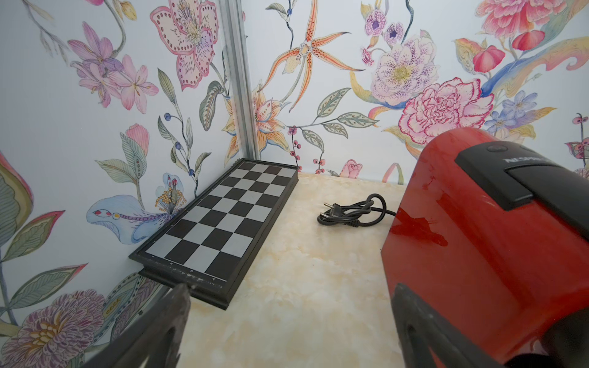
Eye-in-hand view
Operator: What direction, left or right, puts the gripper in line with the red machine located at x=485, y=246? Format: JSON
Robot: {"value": "right"}
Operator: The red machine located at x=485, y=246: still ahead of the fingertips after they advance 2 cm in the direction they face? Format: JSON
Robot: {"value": true}
